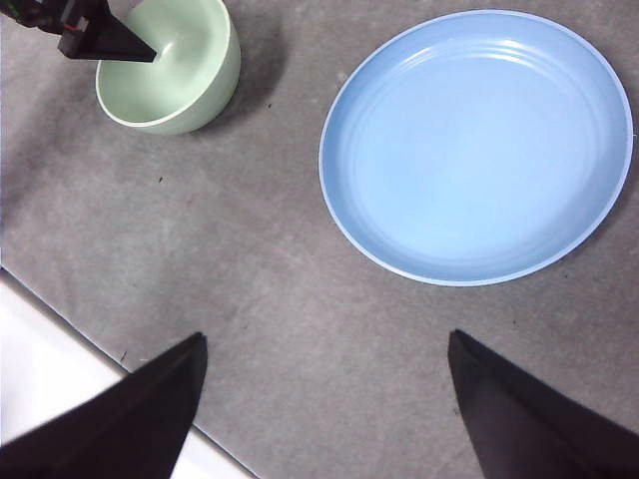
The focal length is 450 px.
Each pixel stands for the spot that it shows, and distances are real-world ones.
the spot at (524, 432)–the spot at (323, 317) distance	0.249 m
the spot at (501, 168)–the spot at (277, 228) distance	0.174 m
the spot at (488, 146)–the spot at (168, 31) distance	0.320 m
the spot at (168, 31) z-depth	0.435 m
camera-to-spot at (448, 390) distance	0.289 m
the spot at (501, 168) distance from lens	0.313 m
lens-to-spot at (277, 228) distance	0.362 m
